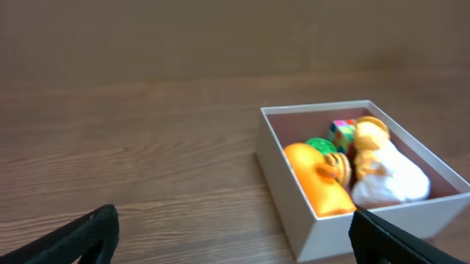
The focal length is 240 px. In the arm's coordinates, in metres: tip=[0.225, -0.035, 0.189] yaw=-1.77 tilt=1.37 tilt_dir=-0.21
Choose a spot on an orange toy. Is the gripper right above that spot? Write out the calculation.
Orange toy: at (328, 198)
Spot straight below the gripper: below the image
Error right in the image ≈ 0.114 m
Error up in the image ≈ 0.116 m
Image right, in the arm's axes = (cos(yaw), sin(yaw)) = (cos(-1.77), sin(-1.77)) = (-0.198, -0.980)
Image up, in the arm's axes = (-sin(yaw), cos(yaw)) = (0.980, -0.198)
Move = error right × image right + error up × image up = 0.114 × (-0.198, -0.980) + 0.116 × (0.980, -0.198) = (0.091, -0.135) m
New position = tip + move = (0.225, -0.035) + (0.091, -0.135) = (0.316, -0.170) m
Length of the move = √(0.091² + (-0.135)²) = 0.163 m
Lined up (within 0.02 m)? 0.163 ≥ 0.02, so no
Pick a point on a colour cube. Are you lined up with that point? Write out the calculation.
Colour cube: at (341, 128)
Spot straight below the gripper: below the image
Error right in the image ≈ 0.180 m
Error up in the image ≈ 0.257 m
Image right, in the arm's axes = (cos(yaw), sin(yaw)) = (cos(-1.77), sin(-1.77)) = (-0.198, -0.980)
Image up, in the arm's axes = (-sin(yaw), cos(yaw)) = (0.980, -0.198)
Move = error right × image right + error up × image up = 0.180 × (-0.198, -0.980) + 0.257 × (0.980, -0.198) = (0.216, -0.227) m
New position = tip + move = (0.225, -0.035) + (0.216, -0.227) = (0.441, -0.262) m
Length of the move = √(0.216² + (-0.227)²) = 0.313 m
Lined up (within 0.02 m)? 0.313 ≥ 0.02, so no
